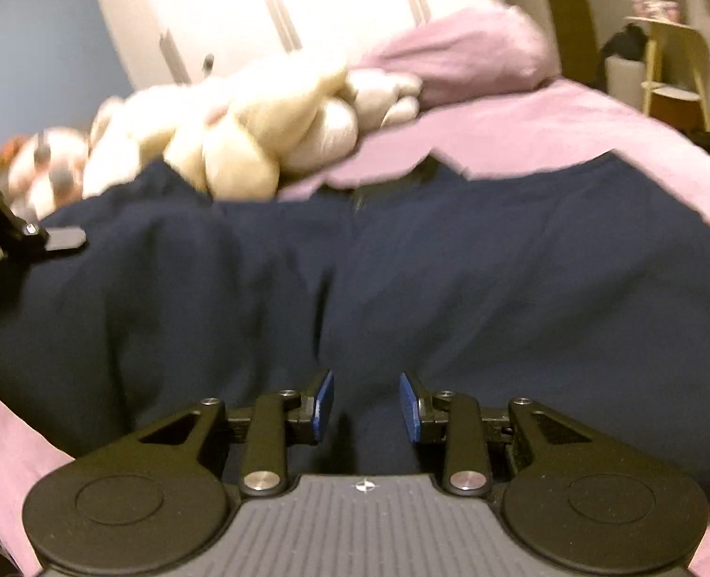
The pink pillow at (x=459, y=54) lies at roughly 65 centimeters from the camera.
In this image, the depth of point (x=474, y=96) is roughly 69 centimeters.
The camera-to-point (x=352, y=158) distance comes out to 61 centimeters.
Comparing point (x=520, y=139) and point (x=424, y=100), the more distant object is point (x=424, y=100).
